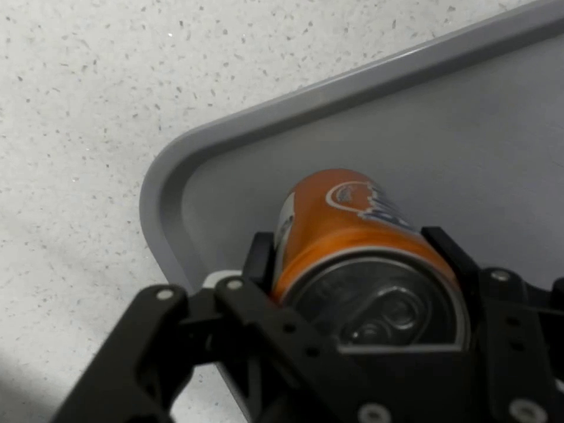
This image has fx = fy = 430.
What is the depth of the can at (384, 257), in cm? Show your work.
Real size: about 5.4 cm
Edges: (275, 254), (444, 260)
Size in pixels = sqrt((444 - 275)^2 + (260 - 254)^2) = 169 px
Depth = focal length * real size / size in pixels = 430 * 5.4 / 169 = 13.7 cm
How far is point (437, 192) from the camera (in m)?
0.234
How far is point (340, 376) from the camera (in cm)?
7.8
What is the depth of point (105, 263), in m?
0.277
